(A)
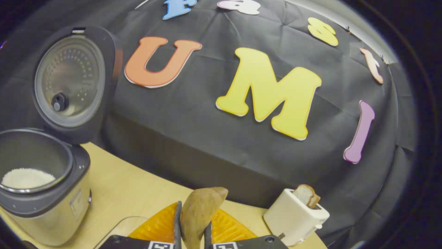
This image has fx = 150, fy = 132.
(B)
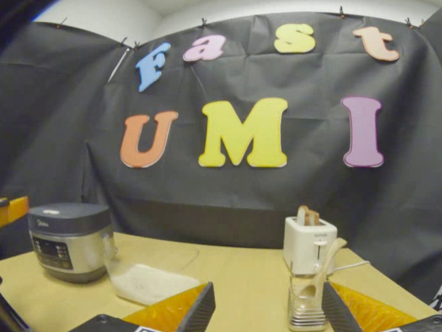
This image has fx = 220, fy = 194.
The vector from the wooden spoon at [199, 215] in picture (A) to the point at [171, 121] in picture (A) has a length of 0.49 metres.
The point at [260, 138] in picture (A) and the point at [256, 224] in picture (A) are 0.34 metres apart.
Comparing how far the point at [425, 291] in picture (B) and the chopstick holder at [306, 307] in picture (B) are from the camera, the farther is the point at [425, 291] in picture (B).
